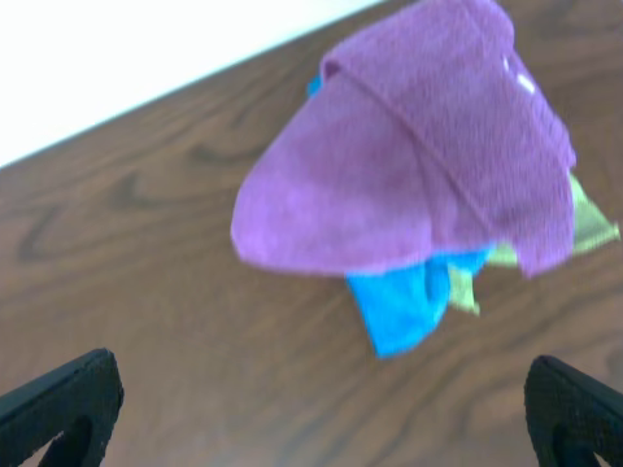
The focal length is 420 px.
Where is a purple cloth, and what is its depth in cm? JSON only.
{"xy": [417, 162], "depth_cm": 25.6}
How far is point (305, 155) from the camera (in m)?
0.275
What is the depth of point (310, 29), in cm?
38.5
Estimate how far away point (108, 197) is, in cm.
36.1
